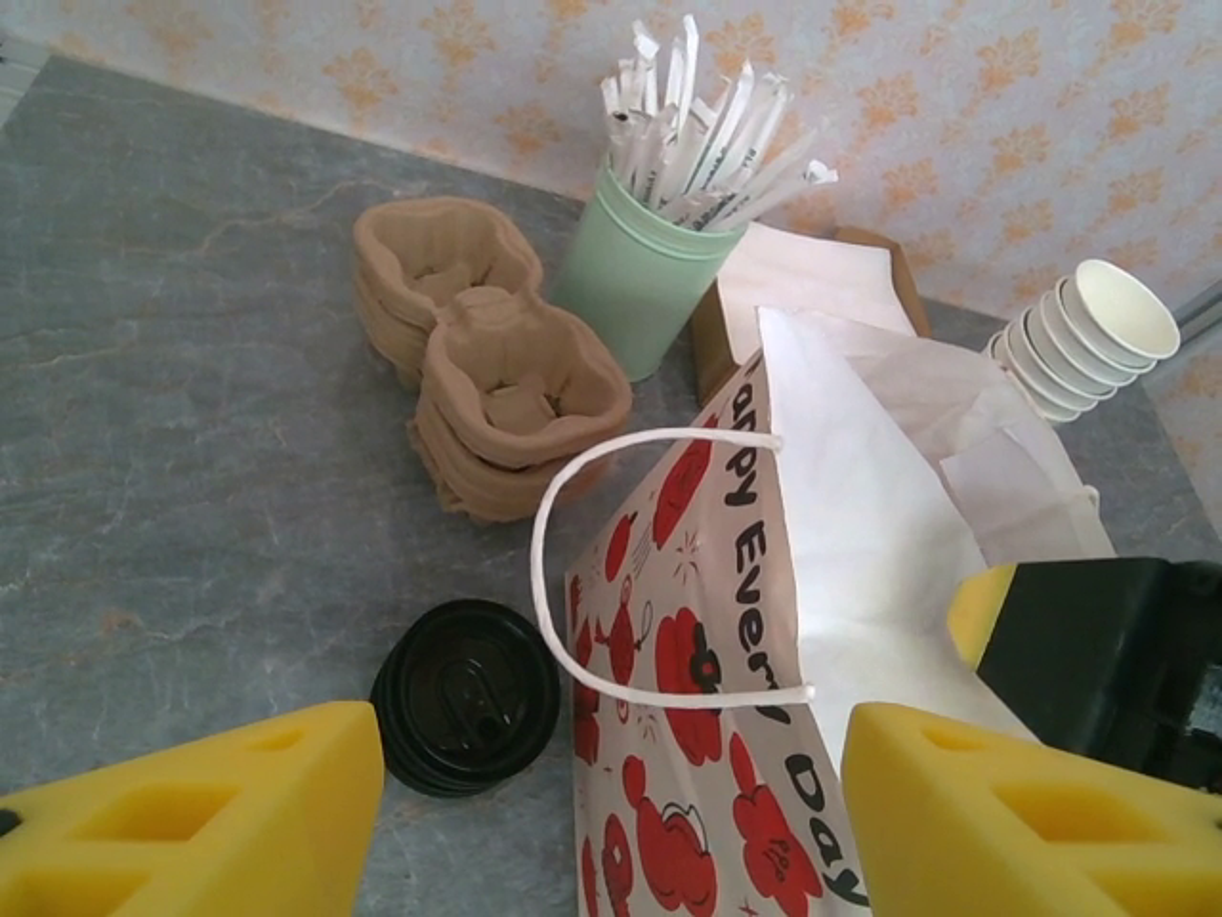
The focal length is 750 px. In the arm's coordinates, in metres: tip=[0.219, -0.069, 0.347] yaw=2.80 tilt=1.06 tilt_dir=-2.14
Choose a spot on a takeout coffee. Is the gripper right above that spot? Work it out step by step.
Takeout coffee: at (470, 692)
Going straight down, the gripper lands at: (362, 886)
Gap right in the image: about 0.036 m
Gap up in the image: about 0.087 m
Image right, in the arm's axes = (cos(yaw), sin(yaw)) = (cos(2.80), sin(2.80)) = (-0.942, 0.335)
Image up, in the arm's axes = (-sin(yaw), cos(yaw)) = (-0.335, -0.942)
Move = gap right * image right + gap up * image up = 0.036 * (-0.942, 0.335) + 0.087 * (-0.335, -0.942) = (-0.063, -0.070) m
Goal = tip + move = (0.219, -0.069) + (-0.063, -0.070) = (0.156, -0.139) m
Distance to move = sqrt((-0.063)^2 + (-0.070)^2) = 0.094 m
Lined up (within 0.02 m)? 0.094 >= 0.02, so no
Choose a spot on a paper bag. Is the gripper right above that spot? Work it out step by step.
Paper bag: at (711, 669)
Going straight down, the gripper lands at: (362, 886)
Gap right in the image: about 0.084 m
Gap up in the image: about 0.054 m
Image right, in the arm's axes = (cos(yaw), sin(yaw)) = (cos(2.80), sin(2.80)) = (-0.942, 0.335)
Image up, in the arm's axes = (-sin(yaw), cos(yaw)) = (-0.335, -0.942)
Move = gap right * image right + gap up * image up = 0.084 * (-0.942, 0.335) + 0.054 * (-0.335, -0.942) = (-0.097, -0.023) m
Goal = tip + move = (0.219, -0.069) + (-0.097, -0.023) = (0.122, -0.092) m
Distance to move = sqrt((-0.097)^2 + (-0.023)^2) = 0.100 m
Lined up (within 0.02 m)? 0.100 >= 0.02, so no
